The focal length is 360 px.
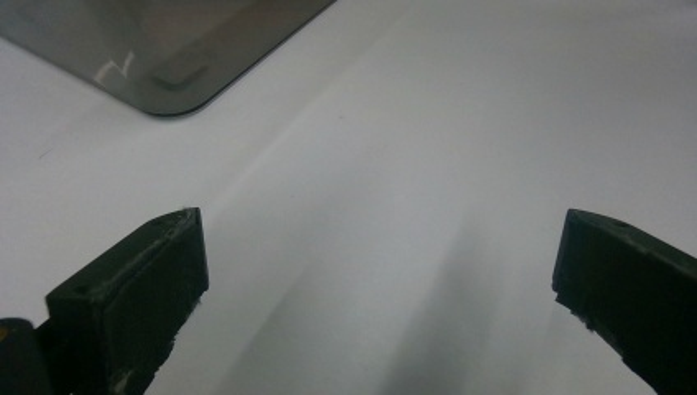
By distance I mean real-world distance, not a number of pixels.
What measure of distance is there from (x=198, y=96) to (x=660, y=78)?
0.866ft

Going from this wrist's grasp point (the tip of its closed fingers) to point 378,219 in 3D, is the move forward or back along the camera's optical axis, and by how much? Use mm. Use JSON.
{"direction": "forward", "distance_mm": 34}

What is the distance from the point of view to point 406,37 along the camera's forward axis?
0.717ft

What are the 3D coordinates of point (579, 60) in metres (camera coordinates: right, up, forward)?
(0.141, 0.084, 0.217)

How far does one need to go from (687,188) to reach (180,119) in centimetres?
24.2

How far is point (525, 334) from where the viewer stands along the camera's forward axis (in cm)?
12.5

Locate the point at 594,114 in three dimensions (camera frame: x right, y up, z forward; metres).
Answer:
(0.132, 0.045, 0.190)

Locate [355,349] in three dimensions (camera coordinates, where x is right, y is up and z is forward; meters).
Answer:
(0.002, -0.051, 0.119)

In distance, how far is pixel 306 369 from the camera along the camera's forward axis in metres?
0.12

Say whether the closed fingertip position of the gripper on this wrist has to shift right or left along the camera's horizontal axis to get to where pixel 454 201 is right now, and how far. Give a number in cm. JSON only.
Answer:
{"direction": "right", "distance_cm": 3.6}

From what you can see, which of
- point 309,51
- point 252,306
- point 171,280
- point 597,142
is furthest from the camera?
point 309,51

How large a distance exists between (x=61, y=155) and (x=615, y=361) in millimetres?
234

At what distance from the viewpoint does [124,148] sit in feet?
0.52

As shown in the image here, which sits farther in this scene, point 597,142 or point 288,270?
point 597,142

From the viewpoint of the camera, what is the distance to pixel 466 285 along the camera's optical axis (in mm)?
134

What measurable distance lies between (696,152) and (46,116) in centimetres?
31.9

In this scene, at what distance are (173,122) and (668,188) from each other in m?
0.23

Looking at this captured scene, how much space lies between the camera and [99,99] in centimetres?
17.6

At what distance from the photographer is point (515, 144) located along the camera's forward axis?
0.17 m

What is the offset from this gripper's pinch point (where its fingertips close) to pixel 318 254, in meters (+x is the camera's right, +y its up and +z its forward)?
(-0.021, -0.014, 0.024)

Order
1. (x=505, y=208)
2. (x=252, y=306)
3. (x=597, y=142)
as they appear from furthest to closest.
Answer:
(x=597, y=142) → (x=505, y=208) → (x=252, y=306)

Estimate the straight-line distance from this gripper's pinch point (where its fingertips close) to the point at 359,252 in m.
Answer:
0.03

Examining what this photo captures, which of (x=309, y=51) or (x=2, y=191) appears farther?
(x=309, y=51)

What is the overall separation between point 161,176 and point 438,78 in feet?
0.49

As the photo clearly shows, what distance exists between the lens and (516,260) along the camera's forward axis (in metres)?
0.14

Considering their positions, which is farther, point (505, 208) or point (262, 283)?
point (505, 208)

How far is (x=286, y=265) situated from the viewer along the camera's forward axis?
0.13m
